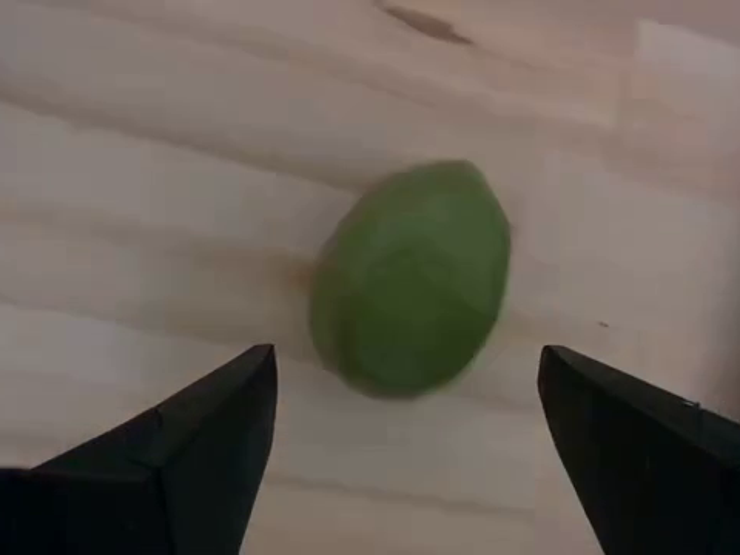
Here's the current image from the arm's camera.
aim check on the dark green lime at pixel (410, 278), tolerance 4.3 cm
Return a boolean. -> true
